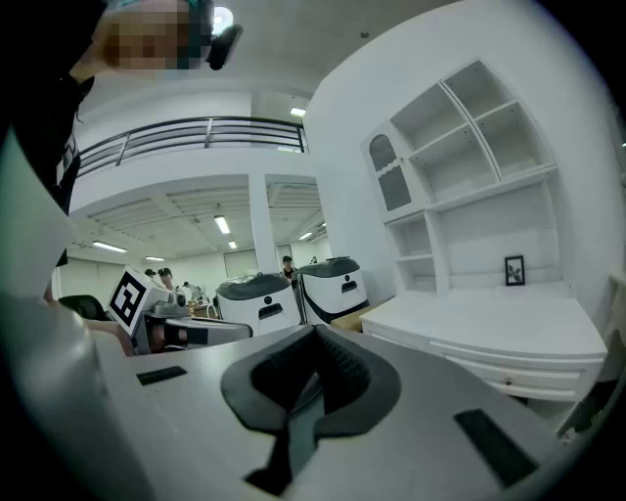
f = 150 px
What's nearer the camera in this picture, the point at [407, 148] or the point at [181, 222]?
The point at [407, 148].
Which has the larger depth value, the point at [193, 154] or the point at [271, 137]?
The point at [271, 137].
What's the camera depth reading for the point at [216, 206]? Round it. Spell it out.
Nine feet.
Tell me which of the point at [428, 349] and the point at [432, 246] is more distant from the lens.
The point at [432, 246].
